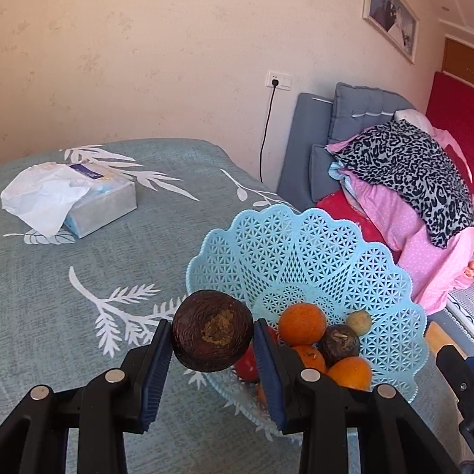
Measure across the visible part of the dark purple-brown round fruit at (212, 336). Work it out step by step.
Real span ≈ 3.9 cm
Edges: (212, 290), (212, 371)
Span in pixels = 371 - 290 = 81 px
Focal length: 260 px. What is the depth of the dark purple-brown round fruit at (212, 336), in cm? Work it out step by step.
Distance = focal length * real span / span in pixels = 260 * 3.9 / 81 = 12.5 cm
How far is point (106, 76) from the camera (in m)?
0.739
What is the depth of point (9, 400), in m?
0.135
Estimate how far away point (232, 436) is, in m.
0.153
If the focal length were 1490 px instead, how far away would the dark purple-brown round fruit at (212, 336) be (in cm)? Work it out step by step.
Distance = focal length * real span / span in pixels = 1490 * 3.9 / 81 = 71.7 cm
